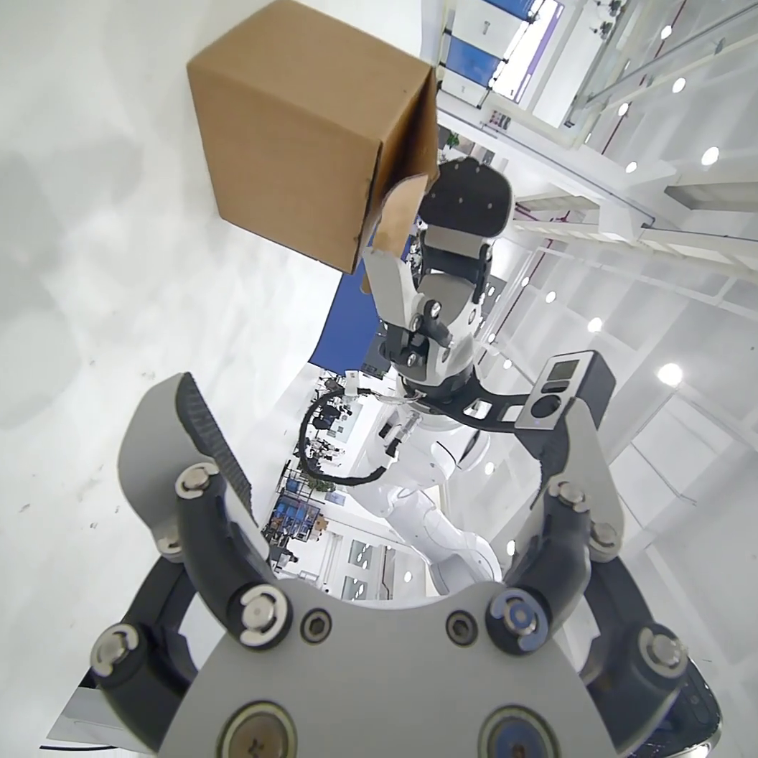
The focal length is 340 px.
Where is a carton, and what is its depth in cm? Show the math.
Location: (293, 138)
Edge pixels: (188, 78), (426, 185)
Apparent span = sqrt((426 - 188)**2 + (185 - 78)**2) = 261 px
Real span ~ 10.7 cm
Distance = focal length * real span / apparent span = 340 * 10.7 / 261 = 13.9 cm
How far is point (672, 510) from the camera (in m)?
6.764
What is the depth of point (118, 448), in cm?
18.4
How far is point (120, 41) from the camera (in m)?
0.090
